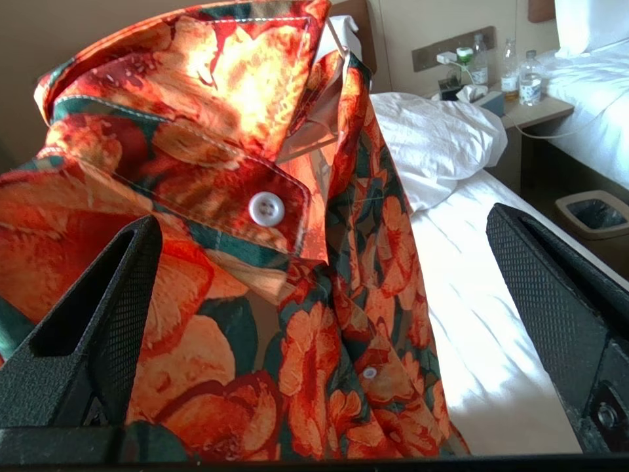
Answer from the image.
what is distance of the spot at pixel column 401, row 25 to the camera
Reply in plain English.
It's roughly 5.5ft from the lens.
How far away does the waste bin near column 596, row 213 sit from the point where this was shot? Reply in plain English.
The camera is 4.5ft from the waste bin near column 596, row 213.
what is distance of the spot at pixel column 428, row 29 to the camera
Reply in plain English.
The depth is 5.6ft.
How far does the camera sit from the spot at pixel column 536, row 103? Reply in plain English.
It's 5.3ft away.
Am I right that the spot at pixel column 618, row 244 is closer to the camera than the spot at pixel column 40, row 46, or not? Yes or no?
yes
